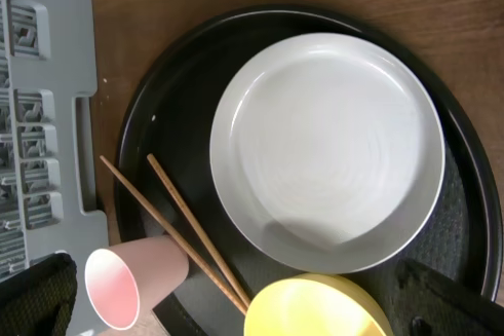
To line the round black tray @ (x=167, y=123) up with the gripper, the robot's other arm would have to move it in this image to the right.
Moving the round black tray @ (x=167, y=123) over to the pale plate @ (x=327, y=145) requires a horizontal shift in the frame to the right.
